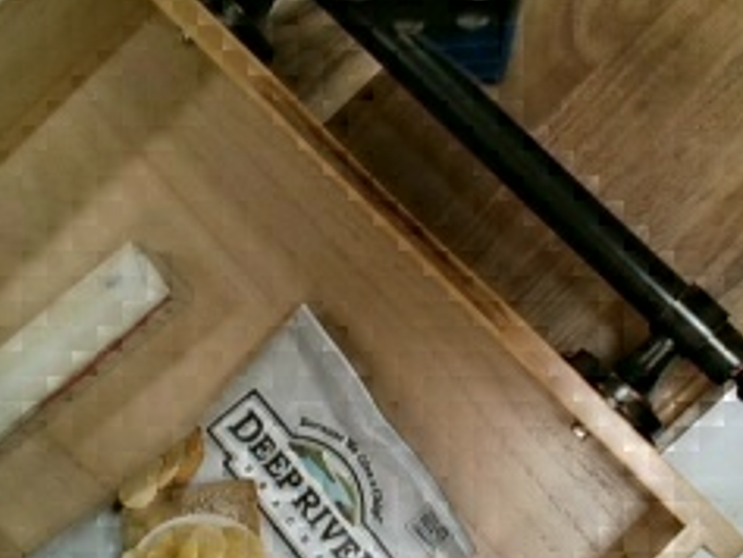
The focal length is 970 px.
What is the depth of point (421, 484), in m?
0.416
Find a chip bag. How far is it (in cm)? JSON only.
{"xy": [271, 547], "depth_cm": 39.7}
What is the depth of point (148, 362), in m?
0.448
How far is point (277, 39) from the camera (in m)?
0.474
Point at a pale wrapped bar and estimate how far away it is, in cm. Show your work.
Position in the image: (54, 352)
Endpoints: (26, 323), (72, 379)
Size in the image = √((72 - 26)² + (379 - 323)²) = 72 px
True size ≈ 3.1 cm
Depth = focal length × true size / size in the image = 970 × 3.1 / 72 = 41.8 cm
